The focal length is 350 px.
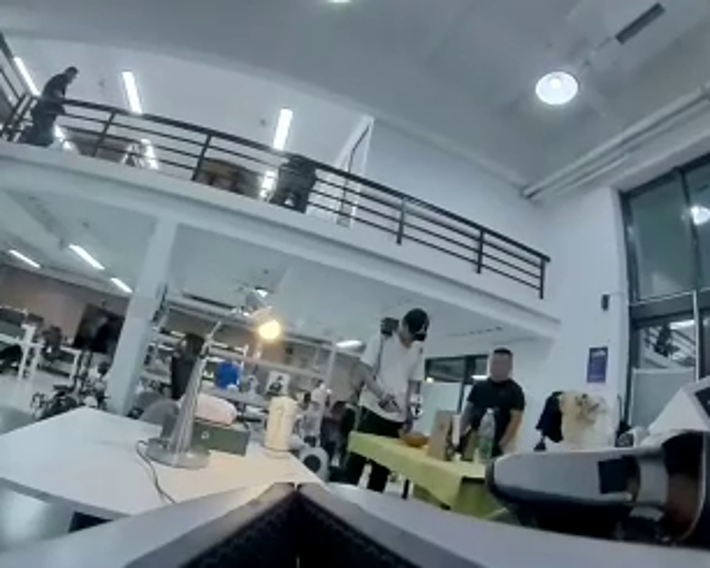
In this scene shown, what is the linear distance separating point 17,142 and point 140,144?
5.206 ft

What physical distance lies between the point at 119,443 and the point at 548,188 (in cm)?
620.1

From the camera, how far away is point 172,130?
4002mm

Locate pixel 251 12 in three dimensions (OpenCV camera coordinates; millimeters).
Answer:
(-1244, -3723, 4024)

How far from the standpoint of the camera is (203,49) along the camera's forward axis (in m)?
4.101

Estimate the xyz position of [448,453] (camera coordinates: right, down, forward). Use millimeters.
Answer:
(533, 906, 1783)

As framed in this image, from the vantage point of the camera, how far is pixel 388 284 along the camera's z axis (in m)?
4.093

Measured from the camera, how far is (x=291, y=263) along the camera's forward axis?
4073mm

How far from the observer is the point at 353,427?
103.46 inches

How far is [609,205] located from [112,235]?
701.5 cm

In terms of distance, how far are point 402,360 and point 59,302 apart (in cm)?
669.3

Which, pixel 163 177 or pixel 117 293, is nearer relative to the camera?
pixel 163 177

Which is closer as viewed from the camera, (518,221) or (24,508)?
(24,508)

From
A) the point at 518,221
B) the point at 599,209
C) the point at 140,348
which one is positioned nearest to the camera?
the point at 140,348

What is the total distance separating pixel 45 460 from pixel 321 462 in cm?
304.2

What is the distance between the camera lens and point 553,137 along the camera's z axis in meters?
5.221

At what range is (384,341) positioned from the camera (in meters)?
2.805

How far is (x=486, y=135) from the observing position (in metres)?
5.333

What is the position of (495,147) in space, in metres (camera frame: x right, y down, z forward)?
(2.267, -2.185, 5.442)

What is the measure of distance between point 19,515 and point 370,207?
4495 mm

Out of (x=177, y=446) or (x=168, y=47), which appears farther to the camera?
(x=168, y=47)

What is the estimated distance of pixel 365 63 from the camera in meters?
4.602

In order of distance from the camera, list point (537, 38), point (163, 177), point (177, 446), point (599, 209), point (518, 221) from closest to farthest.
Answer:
1. point (177, 446)
2. point (163, 177)
3. point (537, 38)
4. point (599, 209)
5. point (518, 221)
